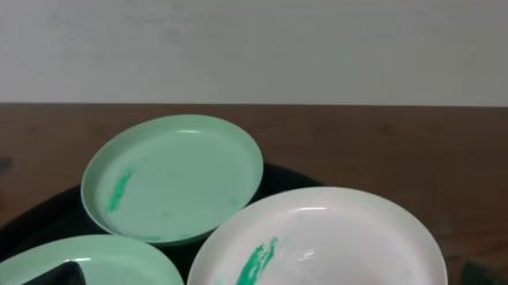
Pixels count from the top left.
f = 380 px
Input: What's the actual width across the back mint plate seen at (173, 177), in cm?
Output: 18.1 centimetres.
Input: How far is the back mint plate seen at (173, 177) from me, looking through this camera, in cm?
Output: 40.4 centimetres.
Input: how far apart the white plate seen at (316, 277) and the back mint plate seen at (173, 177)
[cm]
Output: 19.3 centimetres.
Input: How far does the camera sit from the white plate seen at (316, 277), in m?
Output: 0.290 metres.
